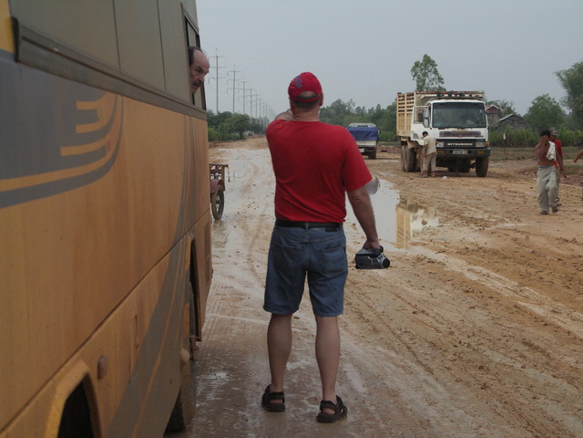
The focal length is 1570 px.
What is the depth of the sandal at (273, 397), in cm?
852.0
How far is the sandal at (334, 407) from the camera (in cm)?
820.0
